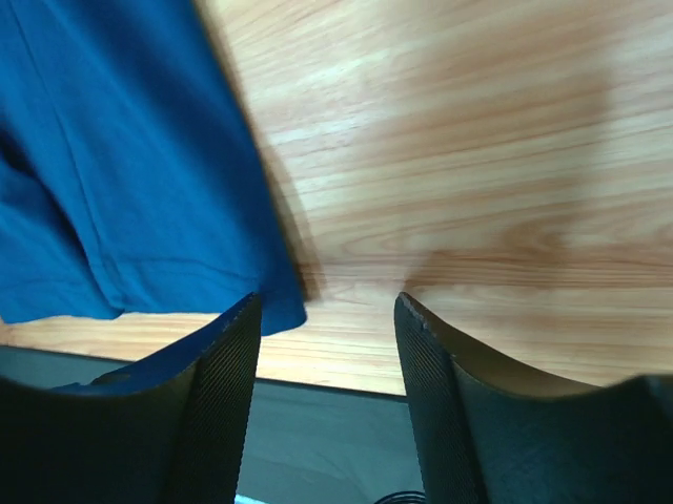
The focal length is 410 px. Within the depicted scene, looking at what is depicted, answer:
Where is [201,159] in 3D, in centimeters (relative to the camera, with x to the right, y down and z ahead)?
(-4.4, -3.1, 13.8)

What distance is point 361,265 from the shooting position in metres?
0.15

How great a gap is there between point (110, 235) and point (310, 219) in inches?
3.79

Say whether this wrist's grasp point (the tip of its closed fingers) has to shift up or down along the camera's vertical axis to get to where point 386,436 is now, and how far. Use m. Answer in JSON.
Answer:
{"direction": "down", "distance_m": 0.067}

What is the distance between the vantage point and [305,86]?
0.12 meters

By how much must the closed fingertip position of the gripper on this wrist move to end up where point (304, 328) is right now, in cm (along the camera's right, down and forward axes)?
(-1.1, 1.4, 2.8)

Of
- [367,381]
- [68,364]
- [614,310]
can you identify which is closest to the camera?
[614,310]

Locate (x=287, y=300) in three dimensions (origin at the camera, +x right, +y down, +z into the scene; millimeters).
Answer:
(-17, 20, 160)

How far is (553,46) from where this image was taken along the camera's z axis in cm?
9.3

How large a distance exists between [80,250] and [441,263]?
171 mm

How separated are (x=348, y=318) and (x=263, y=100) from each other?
87mm

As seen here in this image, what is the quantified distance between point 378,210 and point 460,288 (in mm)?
38

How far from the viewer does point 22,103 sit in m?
0.17

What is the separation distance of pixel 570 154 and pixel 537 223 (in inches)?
0.81

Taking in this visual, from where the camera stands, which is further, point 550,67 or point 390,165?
point 390,165

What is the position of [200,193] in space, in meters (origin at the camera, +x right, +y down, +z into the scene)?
(-0.047, -0.020, 0.145)

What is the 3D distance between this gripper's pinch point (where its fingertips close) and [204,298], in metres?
0.06

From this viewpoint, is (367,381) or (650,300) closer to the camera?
(650,300)

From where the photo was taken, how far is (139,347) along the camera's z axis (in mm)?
244

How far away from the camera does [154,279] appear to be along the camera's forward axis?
0.18 m

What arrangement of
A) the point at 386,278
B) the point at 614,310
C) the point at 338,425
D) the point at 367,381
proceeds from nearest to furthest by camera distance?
the point at 614,310 < the point at 386,278 < the point at 367,381 < the point at 338,425

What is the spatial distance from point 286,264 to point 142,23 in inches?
3.63

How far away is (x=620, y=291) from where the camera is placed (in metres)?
0.12

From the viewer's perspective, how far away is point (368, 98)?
115 millimetres

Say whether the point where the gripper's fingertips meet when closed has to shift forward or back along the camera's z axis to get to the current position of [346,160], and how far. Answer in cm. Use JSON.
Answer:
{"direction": "back", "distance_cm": 2.1}

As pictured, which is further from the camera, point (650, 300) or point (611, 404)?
point (650, 300)

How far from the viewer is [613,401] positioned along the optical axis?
0.132 ft
